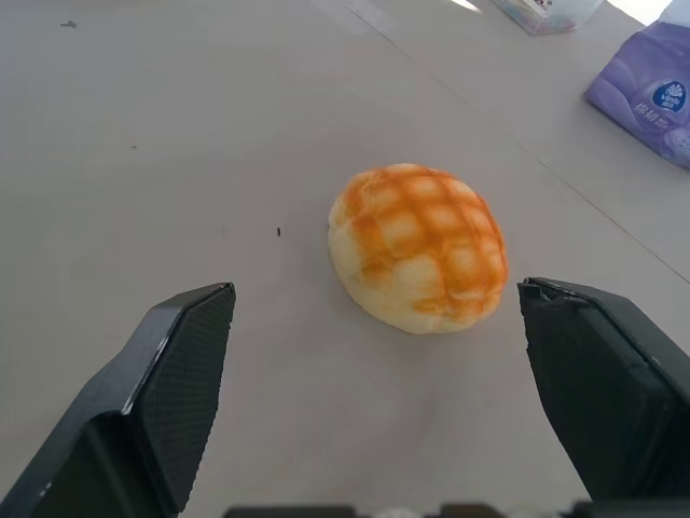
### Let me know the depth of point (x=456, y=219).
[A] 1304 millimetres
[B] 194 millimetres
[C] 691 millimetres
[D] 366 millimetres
B

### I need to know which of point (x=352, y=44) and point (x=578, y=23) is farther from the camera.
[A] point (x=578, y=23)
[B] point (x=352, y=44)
A

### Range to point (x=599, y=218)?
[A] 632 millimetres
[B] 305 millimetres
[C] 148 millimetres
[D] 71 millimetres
B

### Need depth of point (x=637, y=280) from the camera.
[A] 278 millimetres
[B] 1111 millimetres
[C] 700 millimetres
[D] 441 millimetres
A

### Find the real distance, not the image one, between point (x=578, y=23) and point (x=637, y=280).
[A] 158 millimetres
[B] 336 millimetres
B

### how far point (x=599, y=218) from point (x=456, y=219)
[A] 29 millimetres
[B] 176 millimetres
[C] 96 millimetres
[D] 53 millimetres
B

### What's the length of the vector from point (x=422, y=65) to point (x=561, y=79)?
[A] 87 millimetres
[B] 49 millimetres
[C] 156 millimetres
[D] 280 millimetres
C

